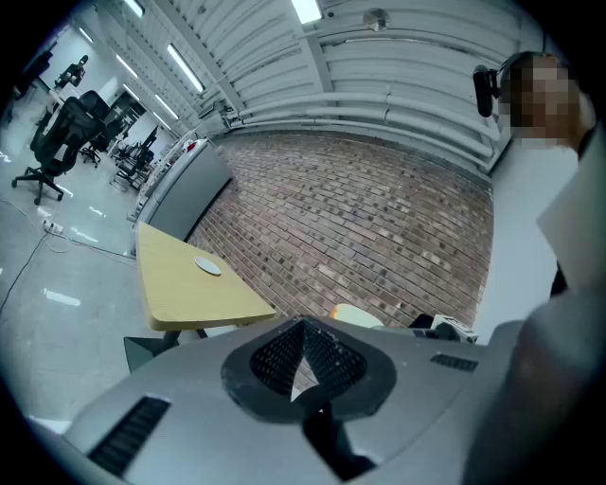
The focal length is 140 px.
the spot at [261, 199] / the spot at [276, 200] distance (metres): 0.18
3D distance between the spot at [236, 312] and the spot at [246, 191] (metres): 1.38
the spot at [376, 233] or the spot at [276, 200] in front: spot at [376, 233]
